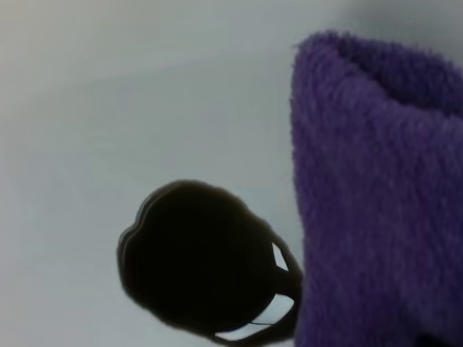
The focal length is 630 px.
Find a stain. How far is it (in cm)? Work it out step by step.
Position in the image: (197, 267)
Edges: (178, 328), (254, 215)
Apparent size = sqrt((254 - 178)^2 + (328 - 215)^2) = 136 px
Real size ≈ 3.9 cm
Distance = focal length * real size / apparent size = 630 * 3.9 / 136 = 18.1 cm
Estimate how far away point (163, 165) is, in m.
0.177
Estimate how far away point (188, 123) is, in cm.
17.5
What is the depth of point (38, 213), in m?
0.187
